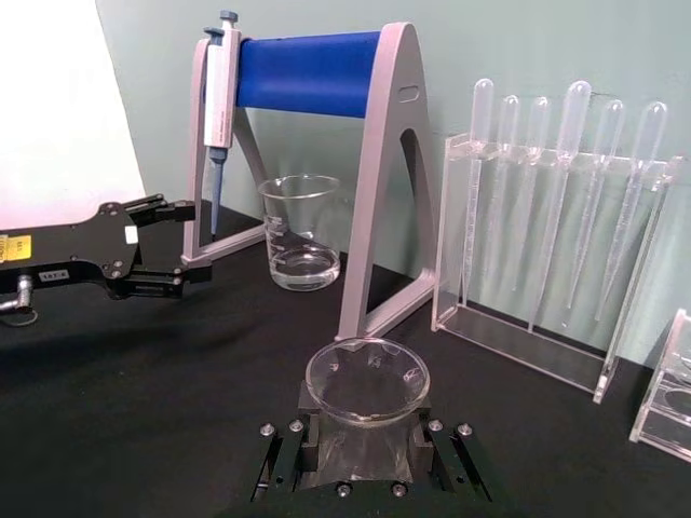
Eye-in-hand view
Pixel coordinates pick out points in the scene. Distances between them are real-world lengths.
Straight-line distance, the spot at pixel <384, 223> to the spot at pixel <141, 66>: 62 centimetres.
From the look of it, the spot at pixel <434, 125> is 43 centimetres from the camera.
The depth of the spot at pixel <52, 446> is 31 centimetres.
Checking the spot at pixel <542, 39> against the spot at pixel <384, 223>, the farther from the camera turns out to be the spot at pixel <384, 223>.
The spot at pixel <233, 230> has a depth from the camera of 68 centimetres.
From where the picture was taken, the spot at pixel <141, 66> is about 81 centimetres away.
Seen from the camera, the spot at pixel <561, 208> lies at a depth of 36 centimetres.
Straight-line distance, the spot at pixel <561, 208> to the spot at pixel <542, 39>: 14 centimetres.
